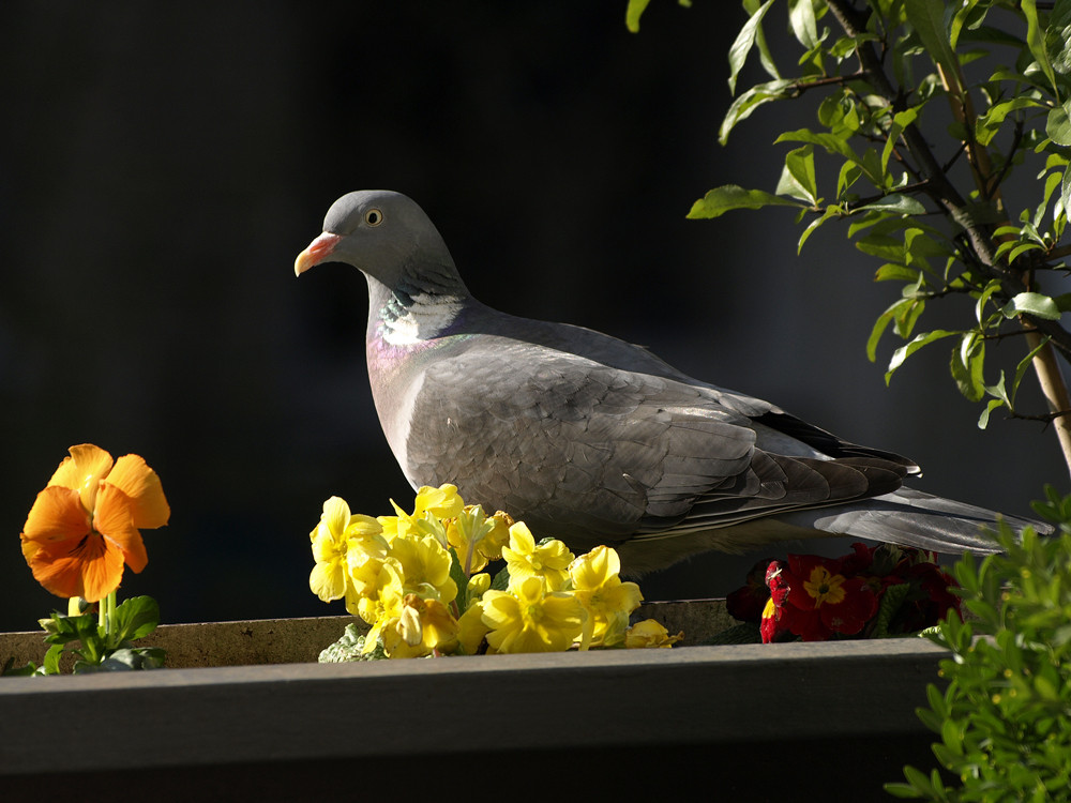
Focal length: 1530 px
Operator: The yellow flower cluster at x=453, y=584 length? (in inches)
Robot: 7.0 in
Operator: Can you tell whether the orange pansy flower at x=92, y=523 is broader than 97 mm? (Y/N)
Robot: N
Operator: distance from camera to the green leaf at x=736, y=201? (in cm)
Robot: 85.6 cm
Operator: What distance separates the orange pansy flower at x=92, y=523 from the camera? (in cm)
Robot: 71.0 cm
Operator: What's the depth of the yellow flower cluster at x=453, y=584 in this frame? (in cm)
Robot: 73.3 cm
